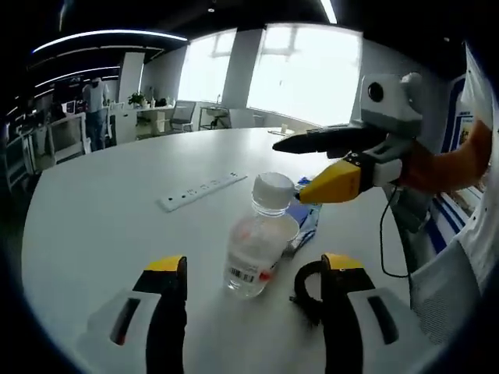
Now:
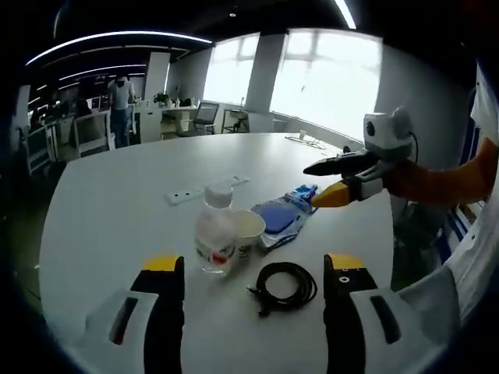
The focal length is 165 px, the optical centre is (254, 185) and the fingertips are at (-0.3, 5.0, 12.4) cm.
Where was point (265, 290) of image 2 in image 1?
[306, 294]
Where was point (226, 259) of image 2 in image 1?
[270, 273]
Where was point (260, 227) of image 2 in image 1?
[296, 228]
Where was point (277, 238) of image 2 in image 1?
[300, 236]
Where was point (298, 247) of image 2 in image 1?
[321, 242]
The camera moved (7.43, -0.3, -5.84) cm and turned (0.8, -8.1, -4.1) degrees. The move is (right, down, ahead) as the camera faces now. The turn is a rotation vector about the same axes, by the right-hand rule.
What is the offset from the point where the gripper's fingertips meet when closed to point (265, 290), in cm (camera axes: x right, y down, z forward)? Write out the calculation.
Match in image 1: (306, 294)
Lens distortion: too large to triangulate
Depth by eye ≈ 23.1 cm
Right of the camera ≈ 2.0 cm
Down from the camera ≈ 17.3 cm
From the fingertips = (right, down, depth) - fingertips = (2.0, 17.3, 23.1) - (-0.3, 5.0, 12.4) = (2.3, 12.3, 10.7) cm
If I closed now, would that point be between the fingertips? no
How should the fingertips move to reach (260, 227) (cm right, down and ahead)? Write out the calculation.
Match in image 1: (296, 228)
Lens distortion: small
Without the rotation = (296, 228) rotated by (-0.8, 8.1, 4.1) degrees = (319, 236)
Parallax in x = 319 - 260 = 59 px
Pixels from centre = 319 - 254 = 65 px
Depth = (focal length · move right - pixels from centre · move ahead) / parallax = (165 · 7.43 - 65 · (-5.84)) / 59 = (1225.95 - (-379.6)) / 59 = 1605.55 / 59 = 27.2 cm
Right of the camera ≈ 1.0 cm
Down from the camera ≈ 7.2 cm
From the fingertips = (right, down, depth) - fingertips = (1.0, 7.2, 27.2) - (-0.3, 5.0, 12.4) = (1.3, 2.2, 14.8) cm
If I closed now, would that point be between the fingertips? no
